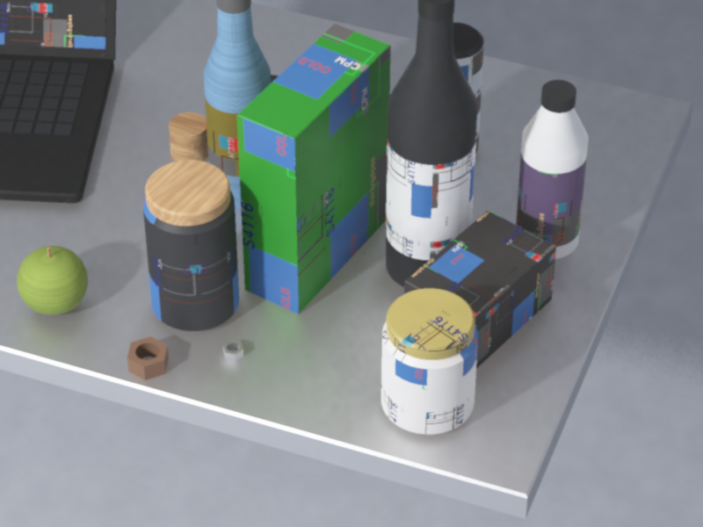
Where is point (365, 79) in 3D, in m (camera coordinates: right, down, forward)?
(0.012, -0.157, 1.879)

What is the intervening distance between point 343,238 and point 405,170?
11.8 centimetres

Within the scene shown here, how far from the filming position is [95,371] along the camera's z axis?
1.89 meters

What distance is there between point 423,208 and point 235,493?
0.90 m

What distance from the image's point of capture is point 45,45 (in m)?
2.19

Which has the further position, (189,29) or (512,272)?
(189,29)

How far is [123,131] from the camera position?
2.13 m

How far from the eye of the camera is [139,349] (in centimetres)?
189.3

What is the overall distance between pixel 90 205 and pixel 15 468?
77.1 centimetres

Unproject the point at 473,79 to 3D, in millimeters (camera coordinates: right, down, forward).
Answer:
(112, -169, 2024)

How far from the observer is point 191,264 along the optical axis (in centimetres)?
186.5

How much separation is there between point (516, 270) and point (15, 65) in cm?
59.4

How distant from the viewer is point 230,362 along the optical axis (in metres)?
1.90

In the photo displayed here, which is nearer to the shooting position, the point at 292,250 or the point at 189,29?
the point at 292,250

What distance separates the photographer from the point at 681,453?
275.2 cm

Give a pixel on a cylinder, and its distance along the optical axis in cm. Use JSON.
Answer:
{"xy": [188, 137], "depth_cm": 206.8}

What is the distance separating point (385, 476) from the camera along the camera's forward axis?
72.34 inches

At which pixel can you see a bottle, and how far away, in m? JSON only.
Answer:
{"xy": [429, 147], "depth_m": 1.848}

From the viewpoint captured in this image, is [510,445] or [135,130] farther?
[135,130]
